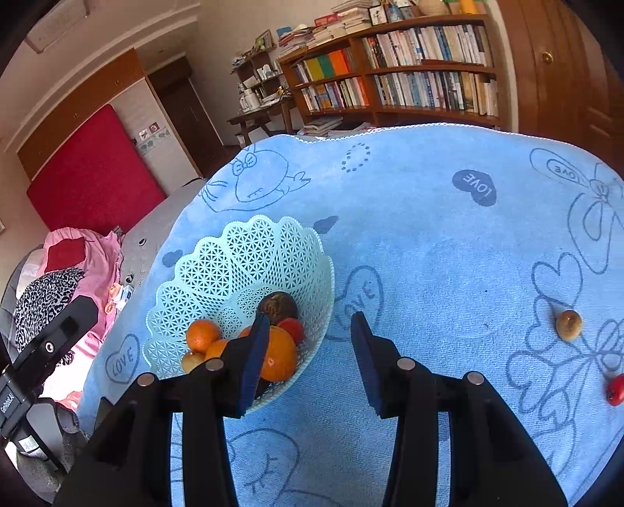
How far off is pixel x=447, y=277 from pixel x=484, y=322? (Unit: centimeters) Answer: 5.7
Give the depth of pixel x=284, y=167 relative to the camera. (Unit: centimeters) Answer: 41.9
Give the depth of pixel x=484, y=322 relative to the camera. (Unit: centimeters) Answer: 15.6
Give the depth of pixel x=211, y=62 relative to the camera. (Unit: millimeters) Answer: 2725
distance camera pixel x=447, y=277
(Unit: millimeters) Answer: 196
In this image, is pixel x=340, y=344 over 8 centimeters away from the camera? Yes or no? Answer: yes
